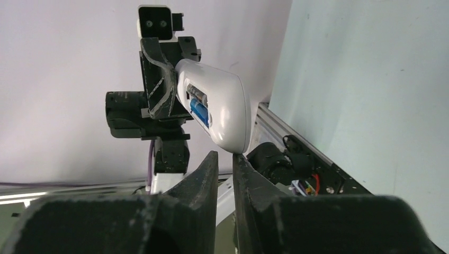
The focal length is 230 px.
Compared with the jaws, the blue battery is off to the left.
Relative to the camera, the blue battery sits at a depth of 15.9 cm.
